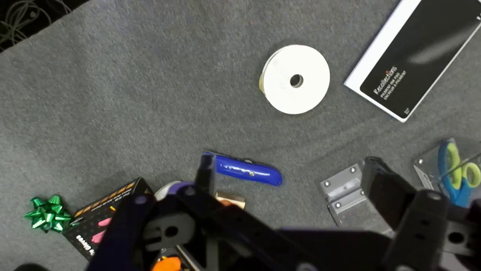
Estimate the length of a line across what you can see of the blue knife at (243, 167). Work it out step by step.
True size ≈ 3.4 cm
Edge pixels: (241, 178), (245, 159)
Size in pixels = √((245 - 241)² + (178 - 159)²) = 19 px
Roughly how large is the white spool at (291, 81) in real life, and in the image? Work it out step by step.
True size ≈ 10.2 cm
Edge pixels: (270, 103), (320, 53)
Size in pixels = √((320 - 270)² + (103 - 53)²) = 71 px
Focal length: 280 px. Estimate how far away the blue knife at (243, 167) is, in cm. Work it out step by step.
Distance = focal length × true size / size in pixels = 280 × 3.4 / 19 = 50.1 cm
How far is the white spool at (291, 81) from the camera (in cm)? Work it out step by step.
Distance = focal length × true size / size in pixels = 280 × 10.2 / 71 = 40.2 cm
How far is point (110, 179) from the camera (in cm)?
47.2
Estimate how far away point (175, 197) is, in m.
0.114
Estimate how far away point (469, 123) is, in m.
0.490
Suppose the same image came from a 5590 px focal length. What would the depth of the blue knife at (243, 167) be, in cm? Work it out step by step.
Distance = focal length × true size / size in pixels = 5590 × 3.4 / 19 = 1000.3 cm
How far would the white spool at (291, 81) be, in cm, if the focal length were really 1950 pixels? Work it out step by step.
Distance = focal length × true size / size in pixels = 1950 × 10.2 / 71 = 280.1 cm
